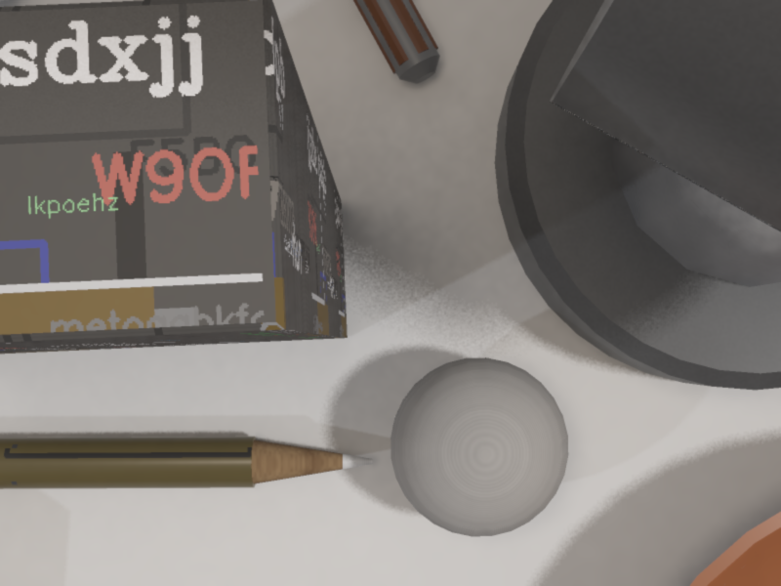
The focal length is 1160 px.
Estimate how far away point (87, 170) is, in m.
0.12
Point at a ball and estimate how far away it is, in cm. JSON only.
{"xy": [479, 446], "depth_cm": 25.8}
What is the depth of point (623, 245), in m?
0.27
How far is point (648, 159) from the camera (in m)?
0.24
